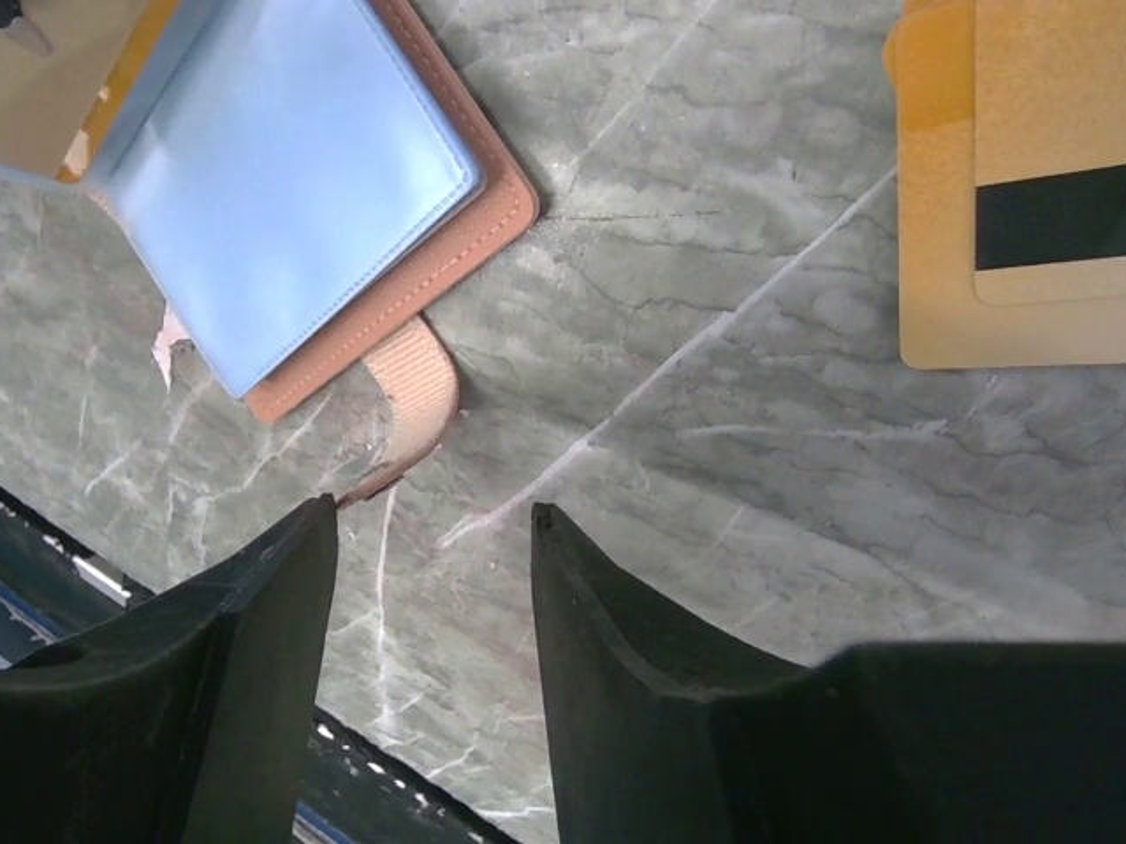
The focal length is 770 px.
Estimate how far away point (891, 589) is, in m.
0.151
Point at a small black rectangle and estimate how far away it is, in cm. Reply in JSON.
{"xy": [1111, 211], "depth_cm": 10.4}
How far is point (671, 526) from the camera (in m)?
0.169
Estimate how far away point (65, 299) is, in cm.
23.5
